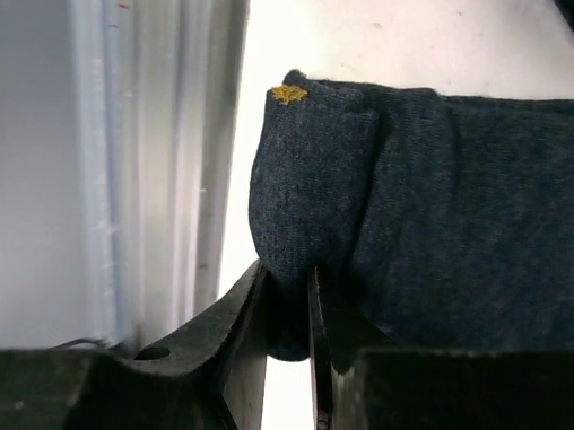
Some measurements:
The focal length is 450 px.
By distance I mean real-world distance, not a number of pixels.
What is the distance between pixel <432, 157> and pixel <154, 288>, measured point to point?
Approx. 180 mm.

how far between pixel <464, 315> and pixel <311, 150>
Approx. 65 mm.

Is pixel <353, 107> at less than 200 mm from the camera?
Yes.

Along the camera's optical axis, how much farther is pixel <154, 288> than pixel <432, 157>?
Approx. 130 mm.

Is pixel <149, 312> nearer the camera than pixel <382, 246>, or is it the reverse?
Pixel <382, 246>.

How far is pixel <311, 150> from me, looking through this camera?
Approx. 125 mm.

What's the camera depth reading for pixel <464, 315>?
Approx. 125 mm.

